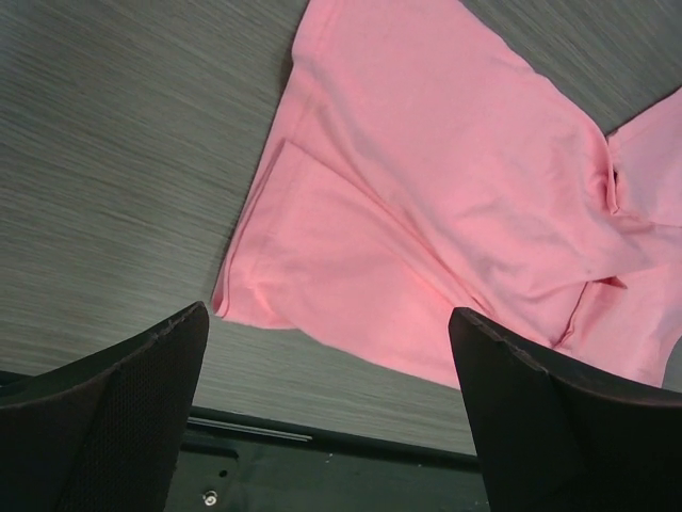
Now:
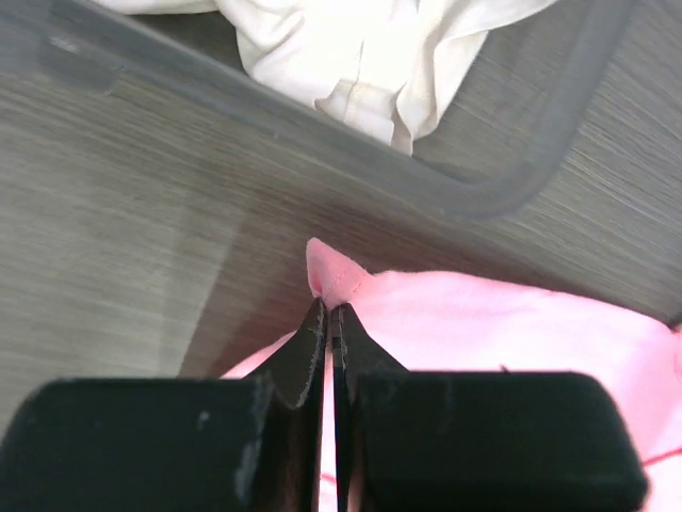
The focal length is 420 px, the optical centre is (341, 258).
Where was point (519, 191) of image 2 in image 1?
out of view
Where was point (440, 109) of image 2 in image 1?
out of view
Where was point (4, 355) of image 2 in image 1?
out of view
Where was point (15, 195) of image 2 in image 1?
out of view
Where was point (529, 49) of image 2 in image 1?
out of view
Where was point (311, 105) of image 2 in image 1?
out of view
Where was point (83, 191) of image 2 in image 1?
out of view
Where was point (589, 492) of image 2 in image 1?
on the gripper
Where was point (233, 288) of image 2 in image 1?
out of view
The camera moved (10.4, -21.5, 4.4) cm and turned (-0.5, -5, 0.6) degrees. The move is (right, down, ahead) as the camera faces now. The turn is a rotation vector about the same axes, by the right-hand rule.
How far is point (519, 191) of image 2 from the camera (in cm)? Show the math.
In image 1: out of view, so can't triangulate
Depth by eye ≈ 28.5 cm
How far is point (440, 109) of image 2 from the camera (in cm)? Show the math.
In image 1: out of view, so can't triangulate
Depth by eye ≈ 23.1 cm
